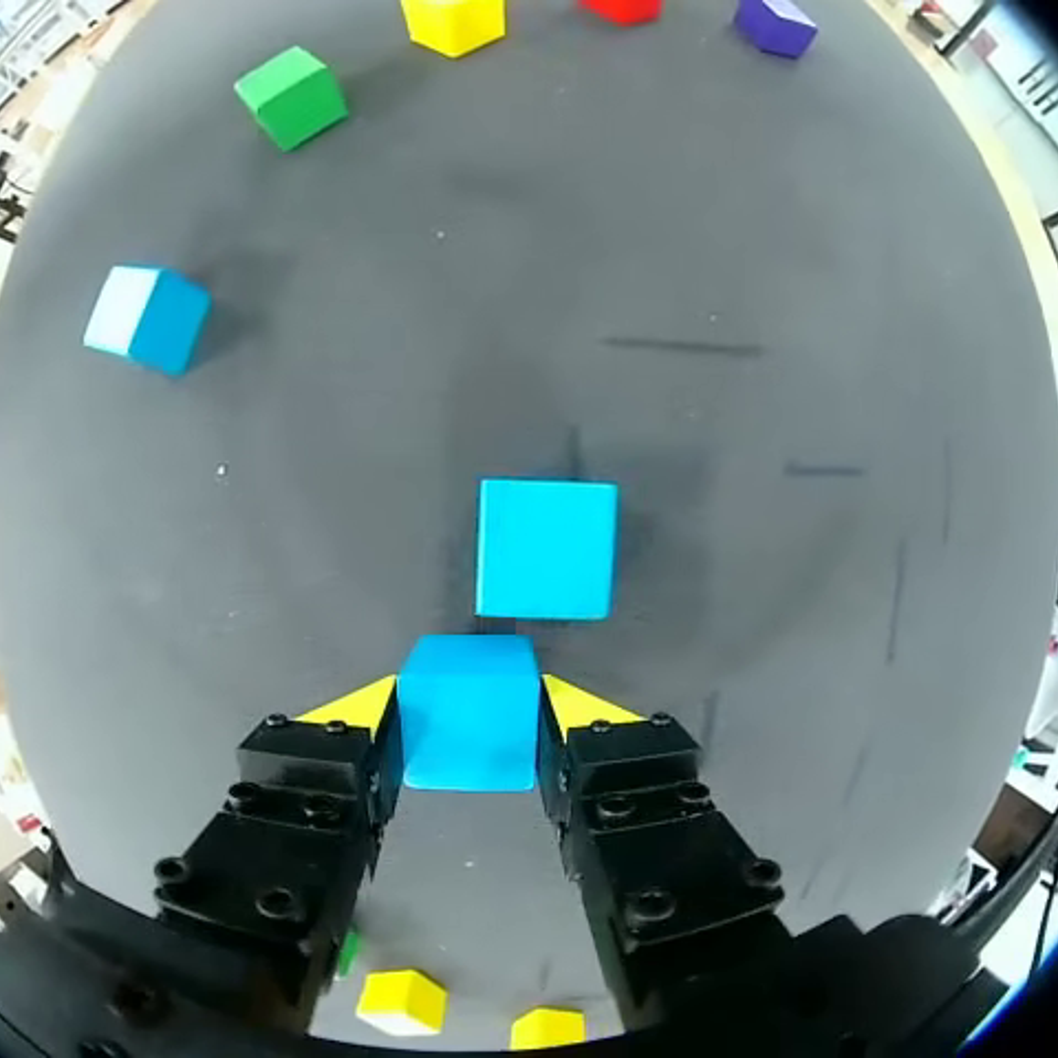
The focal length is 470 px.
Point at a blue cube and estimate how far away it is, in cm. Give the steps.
Location: (547, 534)
Edge pixels: (543, 619), (549, 482)
Apparent size = √((549 - 543)² + (619 - 482)²) = 137 px
Physical size ≈ 2.9 cm
Depth = focal length · physical size / apparent size = 470 · 2.9 / 137 = 9.9 cm
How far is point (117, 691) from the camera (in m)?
0.14
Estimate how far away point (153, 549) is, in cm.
13.6
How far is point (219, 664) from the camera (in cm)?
13.5
